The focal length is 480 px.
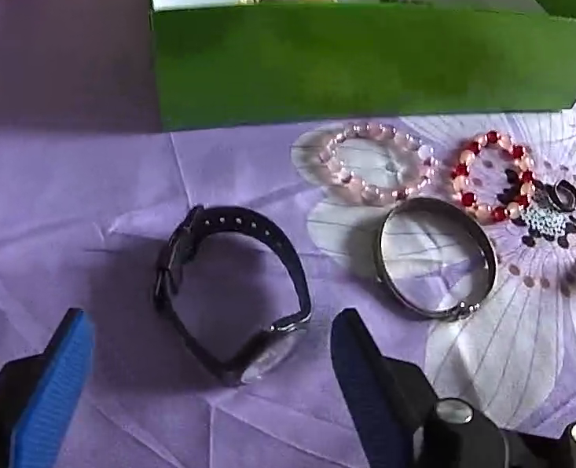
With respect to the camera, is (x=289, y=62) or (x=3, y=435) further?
(x=289, y=62)

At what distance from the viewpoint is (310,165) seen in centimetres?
23.7

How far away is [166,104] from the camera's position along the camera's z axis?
221 millimetres

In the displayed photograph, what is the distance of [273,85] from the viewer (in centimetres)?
22.5

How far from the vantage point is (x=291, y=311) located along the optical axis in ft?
0.638

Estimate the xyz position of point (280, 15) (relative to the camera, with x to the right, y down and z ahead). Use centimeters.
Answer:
(-0.1, -9.2, 19.1)

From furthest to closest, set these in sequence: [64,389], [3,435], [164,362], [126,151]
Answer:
[126,151] > [164,362] > [64,389] > [3,435]

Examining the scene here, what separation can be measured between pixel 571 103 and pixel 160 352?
300 millimetres

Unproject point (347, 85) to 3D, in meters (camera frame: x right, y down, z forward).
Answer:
(0.032, -0.074, 0.235)

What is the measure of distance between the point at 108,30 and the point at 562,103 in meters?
0.310

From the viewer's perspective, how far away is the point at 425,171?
0.242 meters

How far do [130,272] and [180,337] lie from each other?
0.043 metres

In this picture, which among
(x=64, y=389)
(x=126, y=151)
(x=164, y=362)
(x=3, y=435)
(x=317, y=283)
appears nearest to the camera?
(x=3, y=435)

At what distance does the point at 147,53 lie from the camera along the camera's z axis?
0.890ft

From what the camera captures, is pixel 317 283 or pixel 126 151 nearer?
pixel 317 283

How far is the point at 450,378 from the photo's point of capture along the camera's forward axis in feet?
0.611

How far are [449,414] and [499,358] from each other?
0.134 m

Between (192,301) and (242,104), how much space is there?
0.335 ft

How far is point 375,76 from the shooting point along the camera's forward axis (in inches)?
9.20

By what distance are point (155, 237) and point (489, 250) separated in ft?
0.508

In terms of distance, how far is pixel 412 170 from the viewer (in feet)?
0.799

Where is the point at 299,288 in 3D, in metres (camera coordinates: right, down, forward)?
(0.005, 0.021, 0.184)

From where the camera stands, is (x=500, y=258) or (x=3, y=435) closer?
(x=3, y=435)
